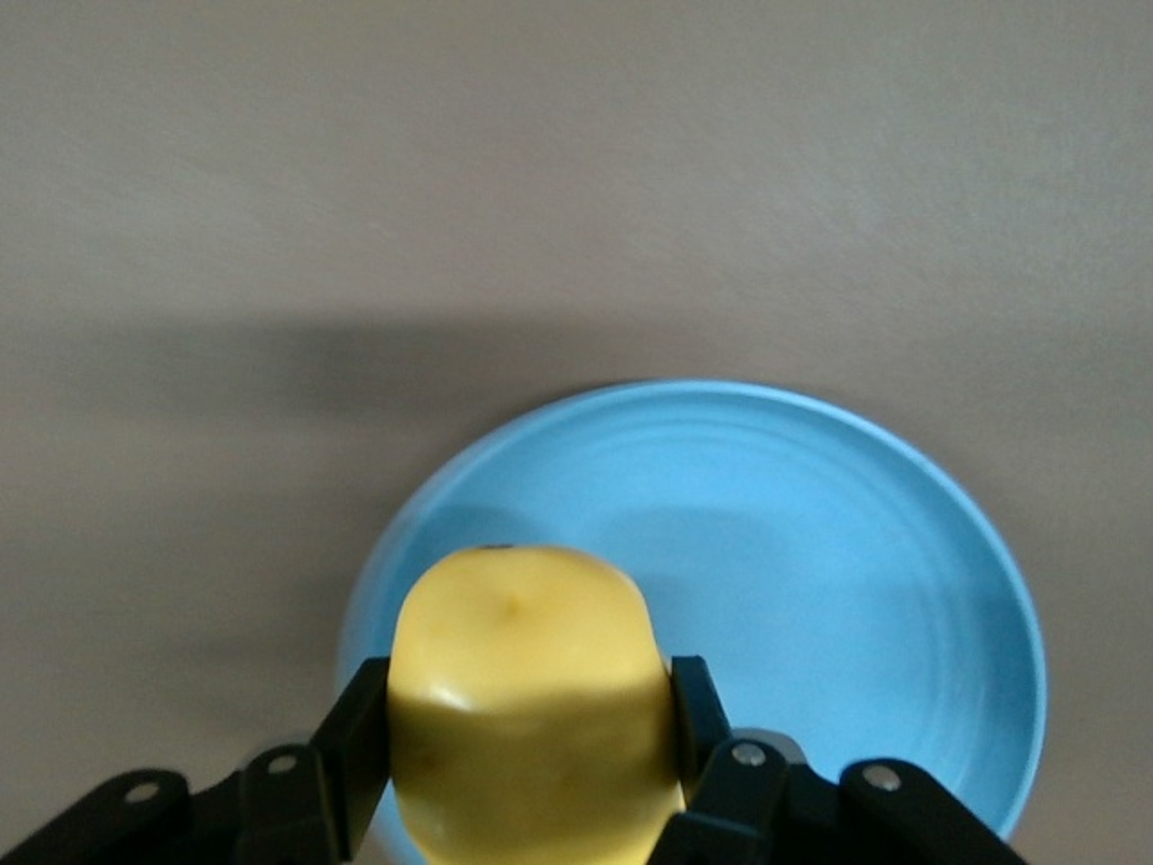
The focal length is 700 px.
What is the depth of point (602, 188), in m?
0.192
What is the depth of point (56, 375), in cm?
21.5
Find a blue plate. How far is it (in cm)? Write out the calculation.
Position in the image: (851, 599)
Edges: (413, 499), (1042, 648)
Apparent size = √((1042 − 413)² + (648 − 499)²) = 646 px
Real size ≈ 17.4 cm
Distance from the camera = focal length × real size / apparent size = 700 × 17.4 / 646 = 18.9 cm
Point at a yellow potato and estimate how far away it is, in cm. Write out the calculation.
Position in the image: (530, 698)
Edges: (388, 706), (671, 706)
Apparent size = 671 − 388 = 283 px
Real size ≈ 5.6 cm
Distance from the camera = focal length × real size / apparent size = 700 × 5.6 / 283 = 13.9 cm
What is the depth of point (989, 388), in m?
0.196
